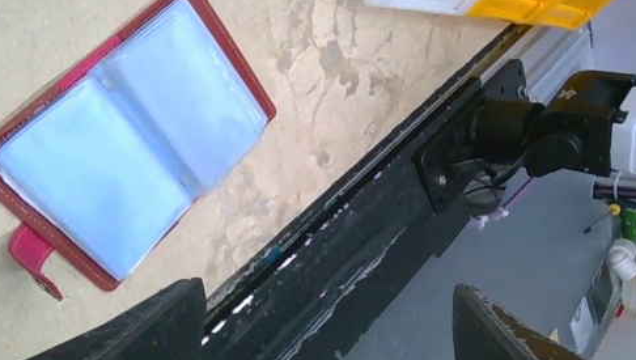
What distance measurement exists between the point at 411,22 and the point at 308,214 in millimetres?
191

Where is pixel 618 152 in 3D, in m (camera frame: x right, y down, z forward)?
(0.240, -0.022, 0.433)

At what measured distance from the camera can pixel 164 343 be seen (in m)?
0.114

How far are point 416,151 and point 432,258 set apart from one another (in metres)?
0.111

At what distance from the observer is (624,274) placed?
850 mm

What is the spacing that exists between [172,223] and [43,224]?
0.233ft

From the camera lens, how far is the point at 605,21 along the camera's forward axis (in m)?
0.706

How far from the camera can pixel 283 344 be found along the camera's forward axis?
421mm

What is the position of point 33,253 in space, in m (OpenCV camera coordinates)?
(-0.144, 0.038, 0.294)

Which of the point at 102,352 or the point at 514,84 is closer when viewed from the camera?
the point at 102,352

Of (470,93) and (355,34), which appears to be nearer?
(355,34)

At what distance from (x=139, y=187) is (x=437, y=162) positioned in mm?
287

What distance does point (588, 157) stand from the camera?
0.452 metres

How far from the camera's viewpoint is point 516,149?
19.87 inches

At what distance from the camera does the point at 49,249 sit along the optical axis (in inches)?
11.86

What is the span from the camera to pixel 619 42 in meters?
0.707

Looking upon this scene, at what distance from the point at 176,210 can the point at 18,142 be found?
94mm

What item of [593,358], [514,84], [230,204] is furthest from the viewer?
[593,358]

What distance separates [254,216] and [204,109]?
0.290ft

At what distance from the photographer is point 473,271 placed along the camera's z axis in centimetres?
59.8

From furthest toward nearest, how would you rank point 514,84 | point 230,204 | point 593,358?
point 593,358 > point 514,84 > point 230,204

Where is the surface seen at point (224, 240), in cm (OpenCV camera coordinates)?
(-6.2, 4.1, 38.1)

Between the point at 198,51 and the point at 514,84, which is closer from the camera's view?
the point at 198,51
